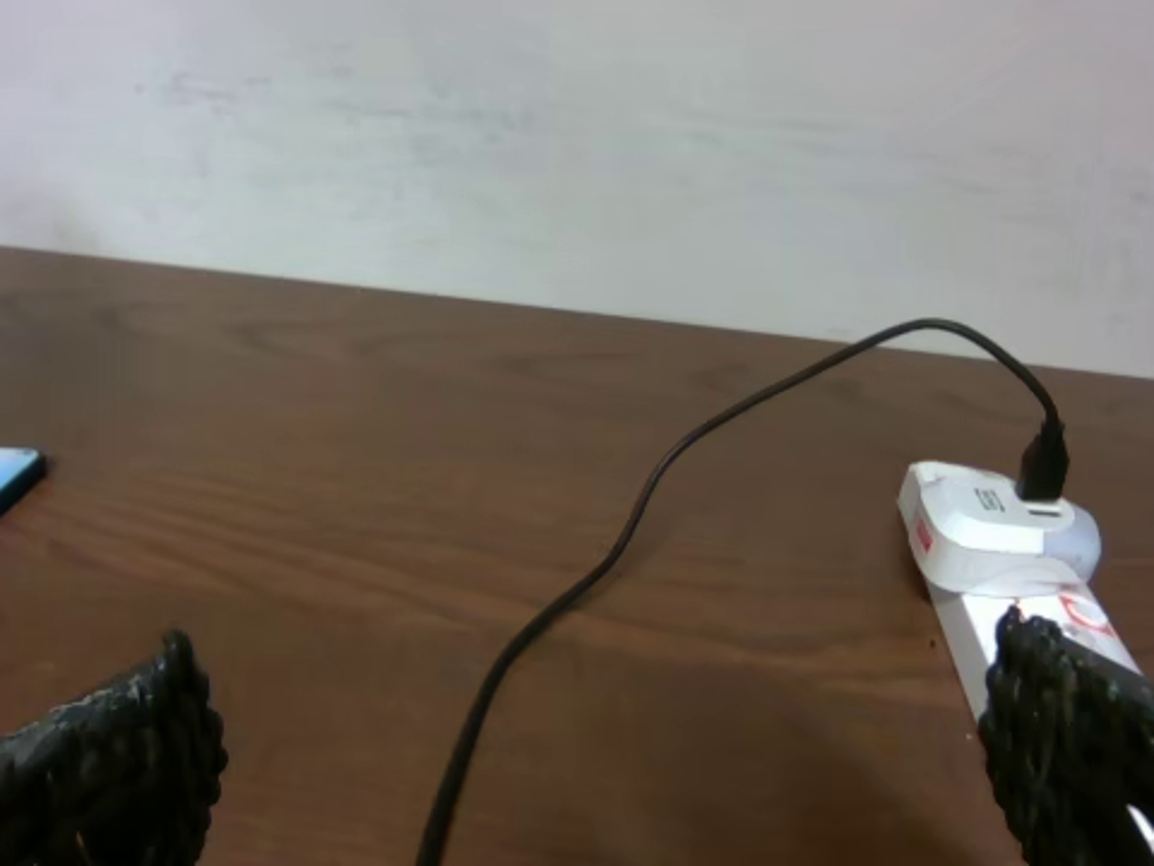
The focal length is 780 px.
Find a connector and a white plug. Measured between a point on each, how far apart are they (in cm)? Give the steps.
Connector: at (1042, 470), depth ≈ 32.1 cm
White plug: at (1001, 544), depth ≈ 31.0 cm
Difference across the image ≈ 3.7 cm
Depth difference = 32.1 - 31.0 = 1.1 cm
Total distance = √(difference across the image² + depth difference²) = √(3.7² + 1.1²) = 3.9 cm
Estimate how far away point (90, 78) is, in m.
0.59
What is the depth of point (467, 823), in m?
0.25
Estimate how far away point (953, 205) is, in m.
0.55
